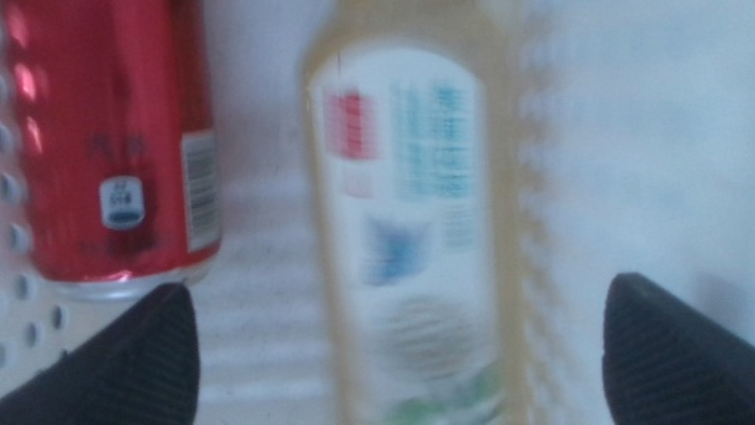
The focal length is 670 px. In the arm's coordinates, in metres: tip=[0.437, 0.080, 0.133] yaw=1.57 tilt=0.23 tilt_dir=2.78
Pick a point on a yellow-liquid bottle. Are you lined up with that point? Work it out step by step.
Yellow-liquid bottle: at (407, 174)
Going straight down, the gripper lands at: (376, 251)
Offset right in the picture ≈ 0.008 m
Offset up in the picture ≈ 0.020 m
Picture right, in the arm's axes = (cos(yaw), sin(yaw)) = (cos(1.57), sin(1.57)) = (0.001, 1.000)
Picture up, in the arm's axes = (-sin(yaw), cos(yaw)) = (-1.000, 0.001)
Move = offset right × picture right + offset up × picture up = 0.008 × (0.001, 1.000) + 0.020 × (-1.000, 0.001) = (-0.020, 0.008) m
Goal = tip + move = (0.437, 0.080) + (-0.020, 0.008) = (0.417, 0.088) m
Length of the move = √((-0.020)² + 0.008²) = 0.022 m
Lined up (within 0.02 m)? 0.022 ≥ 0.02, so no
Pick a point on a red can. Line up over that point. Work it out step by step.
Red can: at (105, 87)
Going straight down, the gripper lands at: (376, 251)
Offset right in the picture ≈ -0.067 m
Offset up in the picture ≈ 0.044 m
Picture right, in the arm's axes = (cos(yaw), sin(yaw)) = (cos(1.57), sin(1.57)) = (0.001, 1.000)
Picture up, in the arm's axes = (-sin(yaw), cos(yaw)) = (-1.000, 0.001)
Move = offset right × picture right + offset up × picture up = -0.067 × (0.001, 1.000) + 0.044 × (-1.000, 0.001) = (-0.044, -0.067) m
Goal = tip + move = (0.437, 0.080) + (-0.044, -0.067) = (0.393, 0.013) m
Length of the move = √((-0.044)² + (-0.067)²) = 0.080 m
Already lined up (within 0.02 m)? 0.080 ≥ 0.02, so no
